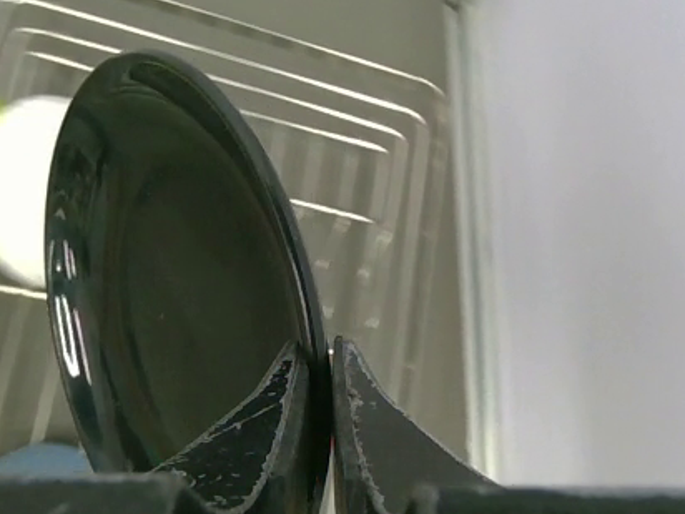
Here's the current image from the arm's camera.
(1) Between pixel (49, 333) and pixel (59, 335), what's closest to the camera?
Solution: Pixel (59, 335).
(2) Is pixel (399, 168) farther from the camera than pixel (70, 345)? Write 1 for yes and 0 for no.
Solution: 1
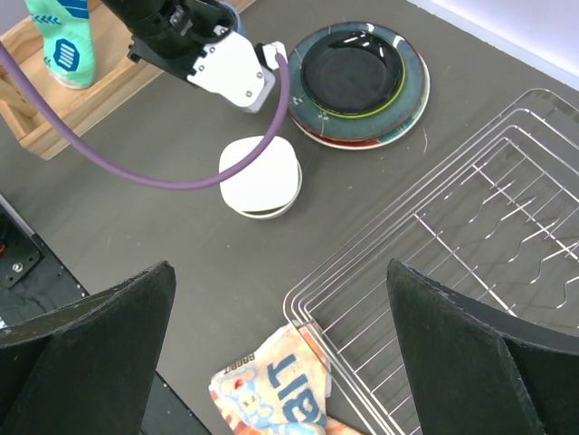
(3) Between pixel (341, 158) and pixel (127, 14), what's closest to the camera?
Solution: Pixel (127, 14).
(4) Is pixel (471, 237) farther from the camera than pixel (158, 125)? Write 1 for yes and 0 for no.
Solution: 0
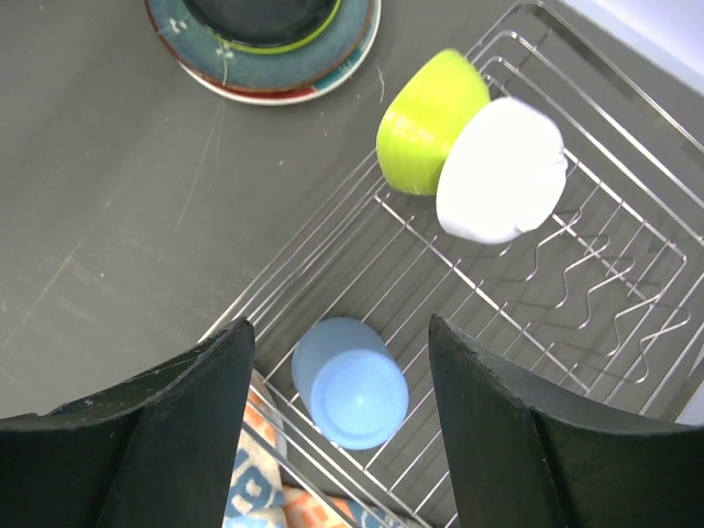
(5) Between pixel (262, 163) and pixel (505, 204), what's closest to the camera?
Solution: Pixel (505, 204).
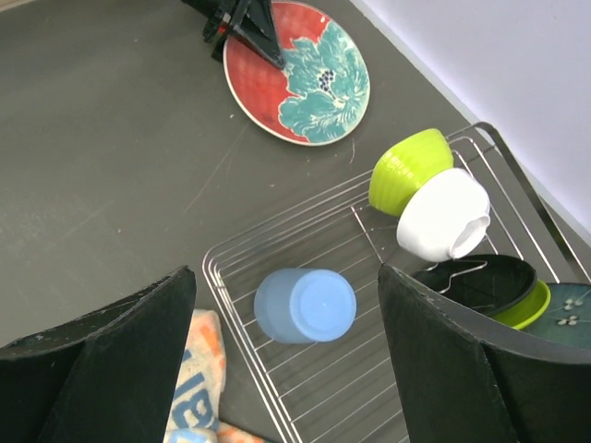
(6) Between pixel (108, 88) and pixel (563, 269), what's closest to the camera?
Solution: Pixel (108, 88).
